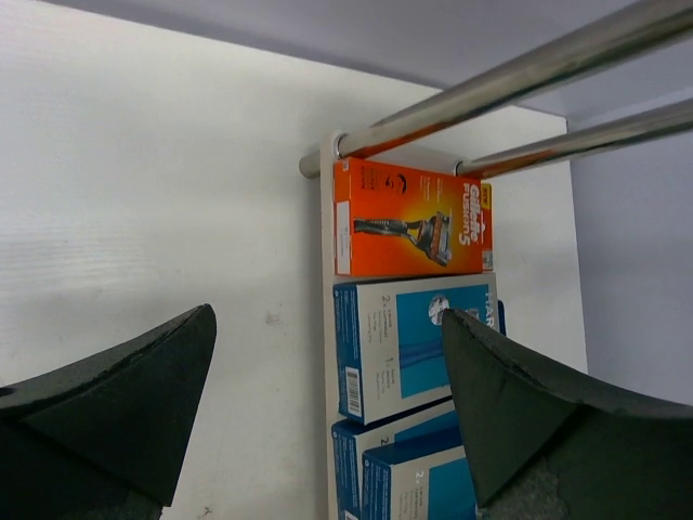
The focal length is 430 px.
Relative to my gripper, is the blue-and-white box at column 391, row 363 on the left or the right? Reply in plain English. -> For the blue-and-white box at column 391, row 363, it's right.
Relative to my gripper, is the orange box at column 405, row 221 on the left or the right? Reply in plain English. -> For the orange box at column 405, row 221, it's right.
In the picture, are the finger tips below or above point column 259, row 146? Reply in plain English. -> The finger tips appear below point column 259, row 146 in the picture.
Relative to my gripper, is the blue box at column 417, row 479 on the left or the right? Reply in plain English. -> For the blue box at column 417, row 479, it's right.
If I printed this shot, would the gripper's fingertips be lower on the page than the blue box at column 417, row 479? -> Nope.
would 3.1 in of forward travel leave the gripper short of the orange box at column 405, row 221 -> yep
